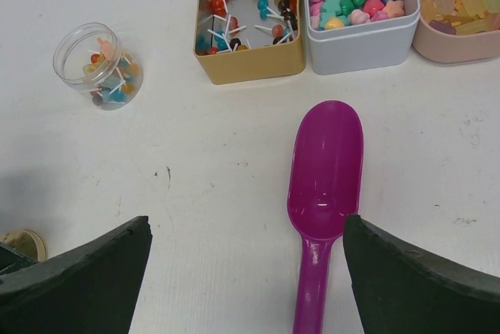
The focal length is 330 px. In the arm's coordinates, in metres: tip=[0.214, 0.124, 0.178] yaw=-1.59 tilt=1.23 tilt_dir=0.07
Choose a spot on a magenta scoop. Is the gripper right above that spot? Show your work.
Magenta scoop: at (324, 187)
Spot straight below the gripper: (295, 260)
Gap right in the image ~ 0.032 m
Gap up in the image ~ 0.058 m
Image right, in the arm's axes = (cos(yaw), sin(yaw)) = (cos(-1.59), sin(-1.59)) = (-0.019, -1.000)
Image up, in the arm's axes = (-sin(yaw), cos(yaw)) = (1.000, -0.019)
Move = gap right * image right + gap up * image up = 0.032 * (-0.019, -1.000) + 0.058 * (1.000, -0.019) = (0.057, -0.033) m
Goal = tip + move = (0.214, 0.124) + (0.057, -0.033) = (0.271, 0.091) m
Distance to move = sqrt(0.057**2 + (-0.033)**2) = 0.066 m
Lined up (within 0.02 m)? 0.066 >= 0.02, so no
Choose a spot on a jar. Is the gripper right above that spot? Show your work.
Jar: at (97, 67)
Spot straight below the gripper: (295, 260)
Gap right in the image ~ -0.199 m
Gap up in the image ~ 0.207 m
Image right, in the arm's axes = (cos(yaw), sin(yaw)) = (cos(-1.59), sin(-1.59)) = (-0.019, -1.000)
Image up, in the arm's axes = (-sin(yaw), cos(yaw)) = (1.000, -0.019)
Move = gap right * image right + gap up * image up = -0.199 * (-0.019, -1.000) + 0.207 * (1.000, -0.019) = (0.211, 0.195) m
Goal = tip + move = (0.214, 0.124) + (0.211, 0.195) = (0.425, 0.319) m
Distance to move = sqrt(0.211**2 + 0.195**2) = 0.287 m
Lined up (within 0.02 m)? 0.287 >= 0.02, so no
